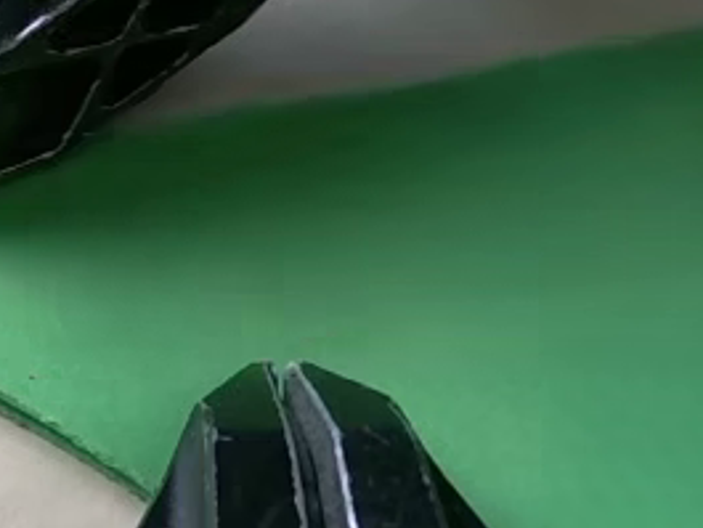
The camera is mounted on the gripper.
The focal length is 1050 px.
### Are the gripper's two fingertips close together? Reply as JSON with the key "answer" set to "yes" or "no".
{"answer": "yes"}

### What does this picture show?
A closed black gripper is over a flat green surface, with part of a dark object with a pattern of pale lines at the upper left.

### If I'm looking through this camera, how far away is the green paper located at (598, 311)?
About 11.5 centimeters.

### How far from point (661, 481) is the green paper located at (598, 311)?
About 2.0 centimeters.

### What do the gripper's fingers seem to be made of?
They seem to be made of hard black plastic or dark metal.

